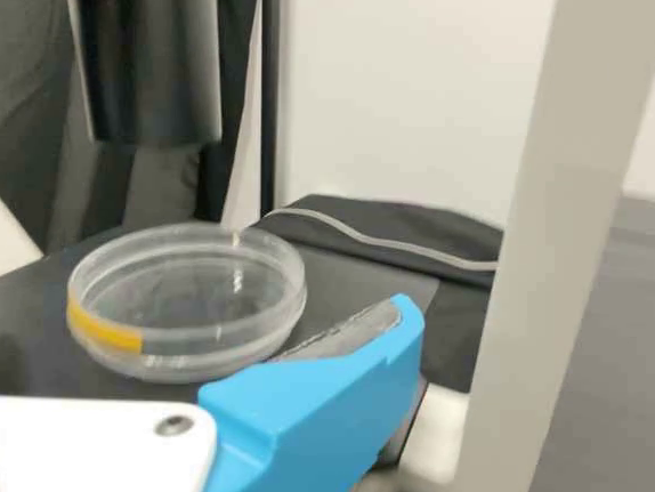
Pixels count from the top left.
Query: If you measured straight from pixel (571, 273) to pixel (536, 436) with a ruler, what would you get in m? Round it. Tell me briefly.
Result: It's about 0.05 m.
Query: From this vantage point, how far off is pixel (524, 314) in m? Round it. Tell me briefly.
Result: It's about 0.13 m away.
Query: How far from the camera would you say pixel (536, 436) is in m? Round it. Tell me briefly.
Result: Depth: 0.14 m.
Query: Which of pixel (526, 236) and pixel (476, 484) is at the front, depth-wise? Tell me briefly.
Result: Closer: pixel (526, 236)
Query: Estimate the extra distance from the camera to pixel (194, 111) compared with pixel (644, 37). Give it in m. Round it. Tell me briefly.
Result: 0.07 m.
